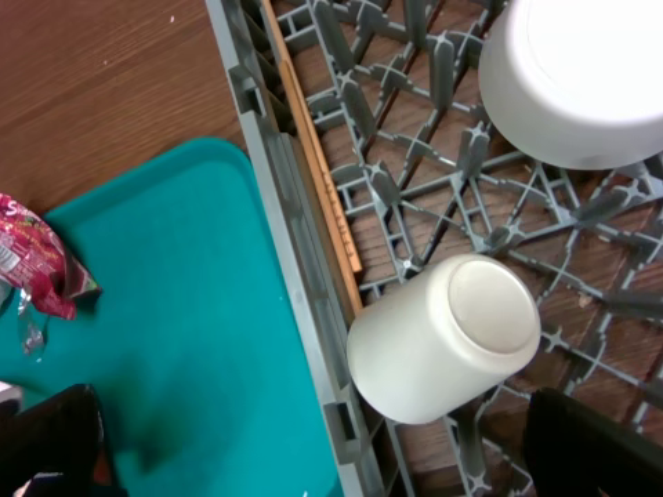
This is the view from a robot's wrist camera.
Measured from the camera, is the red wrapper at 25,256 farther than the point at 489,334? Yes
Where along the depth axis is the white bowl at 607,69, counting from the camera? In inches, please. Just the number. 8
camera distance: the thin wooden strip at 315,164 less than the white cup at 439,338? No
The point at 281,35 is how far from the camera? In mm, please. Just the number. 333
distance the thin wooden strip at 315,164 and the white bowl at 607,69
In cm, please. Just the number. 17
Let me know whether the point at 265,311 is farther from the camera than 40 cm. No
